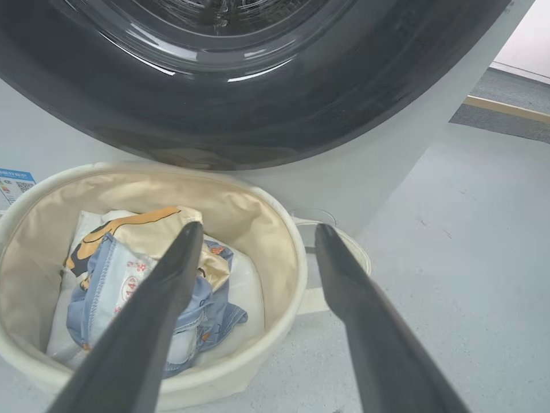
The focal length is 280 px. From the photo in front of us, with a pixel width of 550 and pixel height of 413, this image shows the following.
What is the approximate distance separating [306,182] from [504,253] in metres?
0.605

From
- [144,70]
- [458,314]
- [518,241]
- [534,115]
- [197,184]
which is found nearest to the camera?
[144,70]

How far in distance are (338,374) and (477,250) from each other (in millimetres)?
478

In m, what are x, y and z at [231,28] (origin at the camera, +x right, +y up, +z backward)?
(-0.045, 0.184, -0.285)

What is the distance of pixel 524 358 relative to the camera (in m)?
0.530

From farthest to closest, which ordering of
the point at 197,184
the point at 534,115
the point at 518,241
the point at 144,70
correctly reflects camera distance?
the point at 534,115, the point at 518,241, the point at 197,184, the point at 144,70

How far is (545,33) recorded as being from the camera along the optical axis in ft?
3.656

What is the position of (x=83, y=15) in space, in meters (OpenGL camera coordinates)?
(-0.177, 0.177, -0.244)

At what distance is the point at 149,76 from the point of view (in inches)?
10.52

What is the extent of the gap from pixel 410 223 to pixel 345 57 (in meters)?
0.536

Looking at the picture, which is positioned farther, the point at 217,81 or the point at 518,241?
the point at 518,241

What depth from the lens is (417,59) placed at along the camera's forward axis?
236 millimetres

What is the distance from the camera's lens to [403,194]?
2.447ft

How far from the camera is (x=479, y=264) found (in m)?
0.655

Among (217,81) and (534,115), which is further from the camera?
(534,115)

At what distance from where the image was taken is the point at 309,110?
277 mm

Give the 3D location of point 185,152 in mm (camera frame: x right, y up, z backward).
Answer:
(-101, 60, -312)

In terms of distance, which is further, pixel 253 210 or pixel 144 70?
pixel 253 210

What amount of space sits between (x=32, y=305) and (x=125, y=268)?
122mm

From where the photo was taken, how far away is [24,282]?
0.867 ft

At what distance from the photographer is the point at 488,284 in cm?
62.3

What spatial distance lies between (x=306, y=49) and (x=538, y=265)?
0.805 metres

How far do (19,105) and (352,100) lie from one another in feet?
1.182
